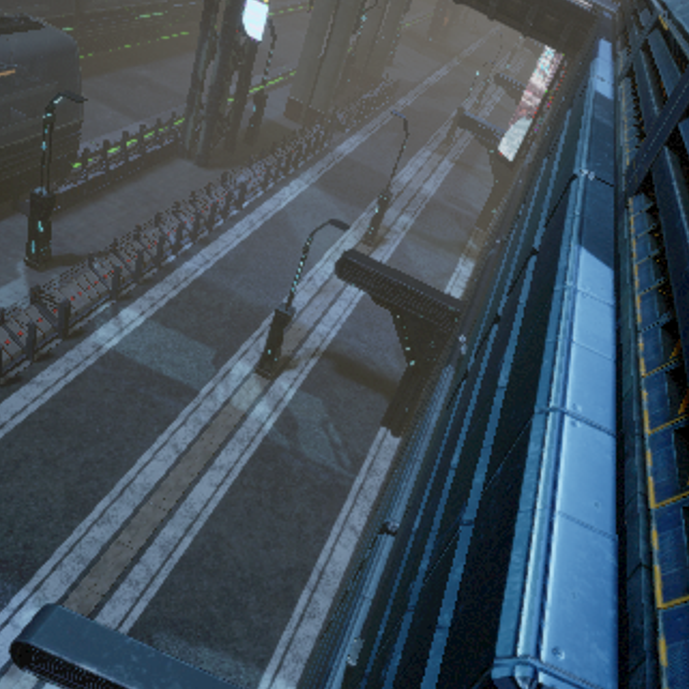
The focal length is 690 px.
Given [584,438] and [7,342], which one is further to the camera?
[7,342]

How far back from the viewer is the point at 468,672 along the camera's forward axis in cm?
249

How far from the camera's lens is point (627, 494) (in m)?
2.89

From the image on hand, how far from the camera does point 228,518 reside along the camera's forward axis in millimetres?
16979

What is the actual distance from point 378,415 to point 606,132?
46.0 ft

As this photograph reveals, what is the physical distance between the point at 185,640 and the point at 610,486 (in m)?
13.3

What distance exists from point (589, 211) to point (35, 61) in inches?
894

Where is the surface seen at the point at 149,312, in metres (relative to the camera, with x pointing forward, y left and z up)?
(22.20, 5.85, 0.95)

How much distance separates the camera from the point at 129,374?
1984 cm

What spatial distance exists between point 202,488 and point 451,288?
15767 millimetres

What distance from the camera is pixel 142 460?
17.6 m

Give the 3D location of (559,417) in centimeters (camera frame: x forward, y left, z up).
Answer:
(335, -110, -37)

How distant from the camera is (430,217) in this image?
34.6m

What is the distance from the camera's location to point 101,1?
35.7m

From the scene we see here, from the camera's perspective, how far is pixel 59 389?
18.7 metres

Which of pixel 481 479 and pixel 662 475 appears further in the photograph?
pixel 481 479

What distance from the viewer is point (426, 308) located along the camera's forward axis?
1850 centimetres

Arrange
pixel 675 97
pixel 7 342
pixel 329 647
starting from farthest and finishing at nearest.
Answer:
pixel 7 342 → pixel 329 647 → pixel 675 97

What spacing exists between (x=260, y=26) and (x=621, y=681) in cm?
2829

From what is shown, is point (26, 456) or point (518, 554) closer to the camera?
point (518, 554)

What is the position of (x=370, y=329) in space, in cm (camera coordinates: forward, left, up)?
(2518, -107, 51)

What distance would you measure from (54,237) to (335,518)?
13.4 metres

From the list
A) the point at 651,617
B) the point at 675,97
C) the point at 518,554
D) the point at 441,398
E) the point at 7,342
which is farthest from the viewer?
the point at 7,342
